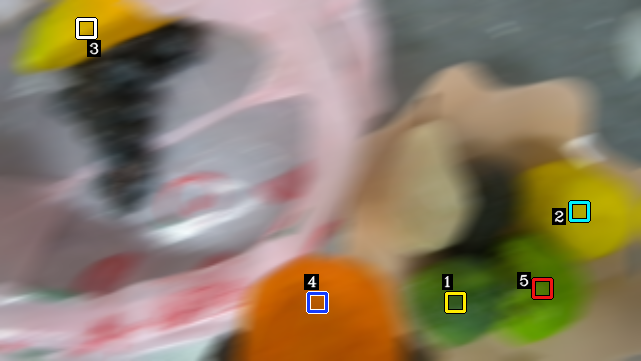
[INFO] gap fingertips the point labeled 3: 203 mm.
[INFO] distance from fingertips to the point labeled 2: 212 mm.
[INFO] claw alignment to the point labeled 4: Right by 0 mm, up by 23 mm.
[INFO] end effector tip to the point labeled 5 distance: 186 mm.
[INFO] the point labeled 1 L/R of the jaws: Right.
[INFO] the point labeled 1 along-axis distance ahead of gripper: 75 mm.
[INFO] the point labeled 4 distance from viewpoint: 81 mm.
